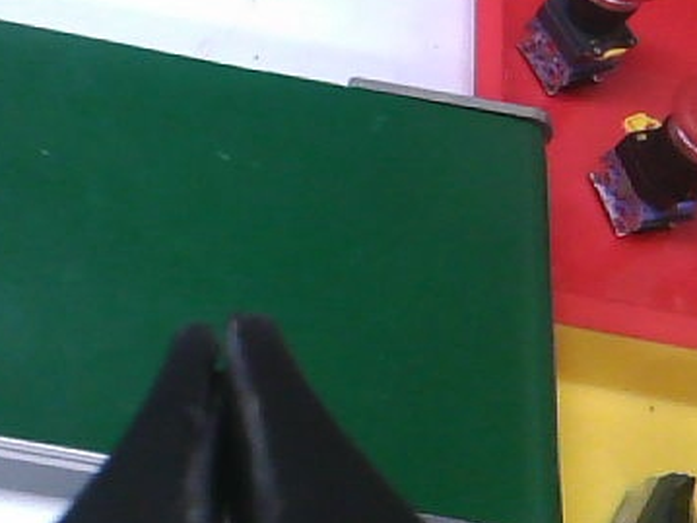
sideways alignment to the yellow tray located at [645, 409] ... right 16.3cm
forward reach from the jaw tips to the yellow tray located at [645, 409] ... 21.7cm
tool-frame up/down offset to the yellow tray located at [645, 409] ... down 16.0cm
